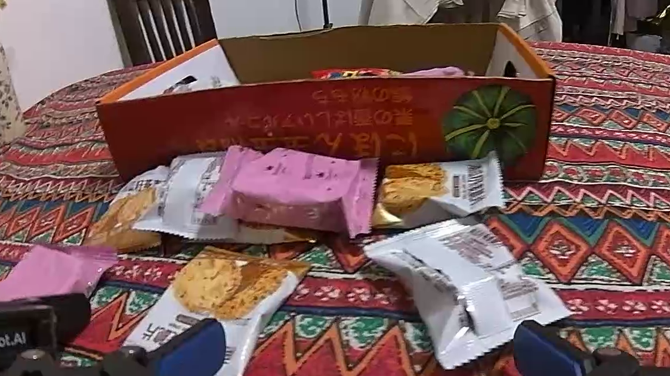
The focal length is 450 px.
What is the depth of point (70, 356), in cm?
16.8
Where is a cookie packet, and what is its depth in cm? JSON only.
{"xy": [238, 289], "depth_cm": 19.1}
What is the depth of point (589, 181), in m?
0.27
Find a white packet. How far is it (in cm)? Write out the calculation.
Location: (414, 195)
Edges: (378, 199), (502, 183)
Apparent span = √((502 - 378)² + (199 - 183)²) = 125 px
Real span ≈ 6.8 cm
Distance from the camera = focal length · real span / apparent span = 450 · 6.8 / 125 = 24.5 cm
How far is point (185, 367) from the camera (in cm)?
10.3
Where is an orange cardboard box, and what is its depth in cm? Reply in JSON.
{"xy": [388, 117], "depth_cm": 26.5}
